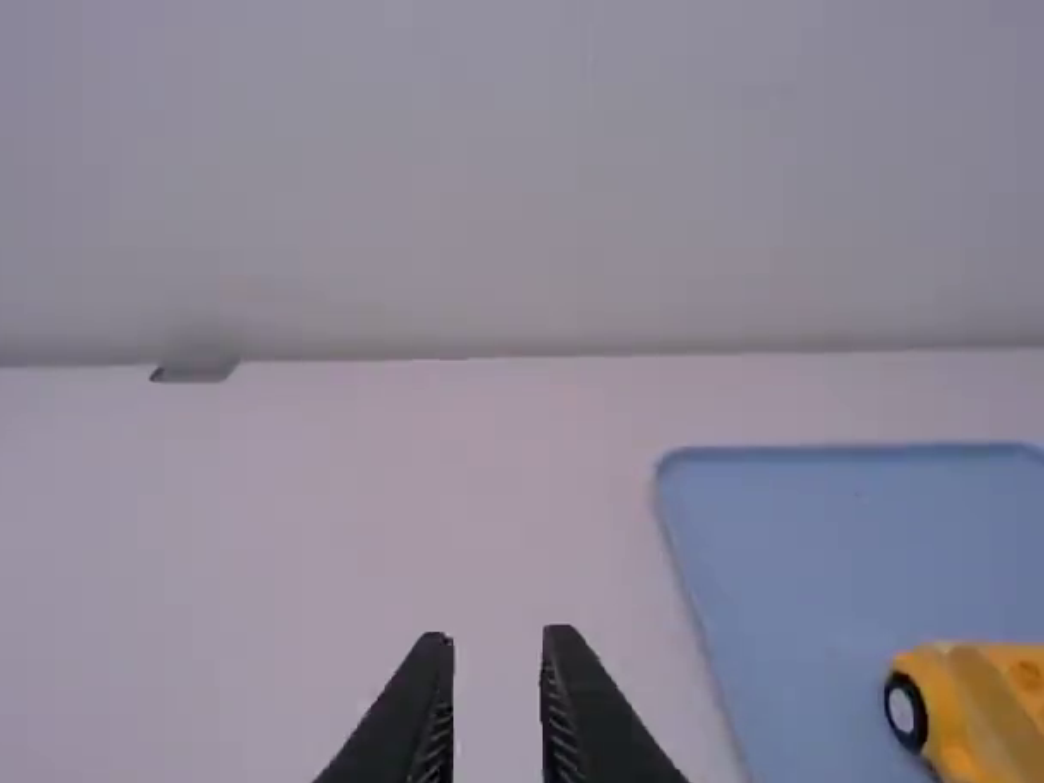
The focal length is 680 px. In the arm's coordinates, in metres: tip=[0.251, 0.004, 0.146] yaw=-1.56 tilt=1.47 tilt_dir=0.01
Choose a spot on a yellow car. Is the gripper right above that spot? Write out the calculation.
Yellow car: pixel (986, 730)
Spot straight below the gripper: below the image
Offset right in the image ≈ 0.172 m
Offset up in the image ≈ 0.083 m
Image right, in the arm's axes = (cos(yaw), sin(yaw)) = (cos(-1.56), sin(-1.56)) = (0.011, -1.000)
Image up, in the arm's axes = (-sin(yaw), cos(yaw)) = (1.000, 0.011)
Move = offset right * image right + offset up * image up = 0.172 * (0.011, -1.000) + 0.083 * (1.000, 0.011) = (0.085, -0.171) m
New position = tip + move = (0.251, 0.004) + (0.085, -0.171) = (0.336, -0.167) m
Length of the move = sqrt(0.085^2 + (-0.171)^2) = 0.191 m
Lined up (within 0.02 m)? 0.191 >= 0.02, so no
